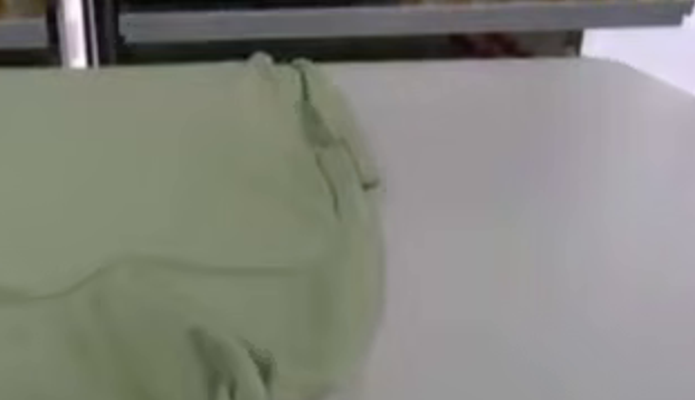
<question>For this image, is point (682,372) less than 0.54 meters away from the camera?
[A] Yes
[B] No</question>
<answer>A</answer>
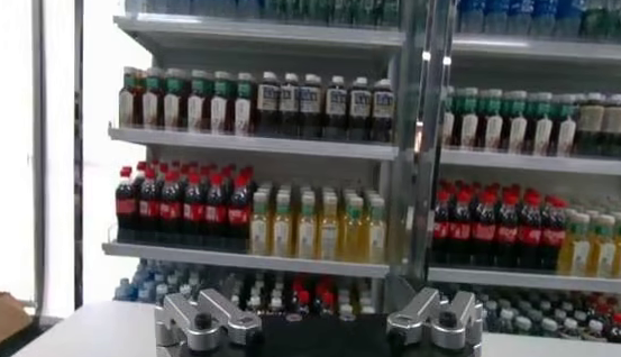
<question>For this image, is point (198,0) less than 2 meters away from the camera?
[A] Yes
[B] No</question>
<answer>A</answer>
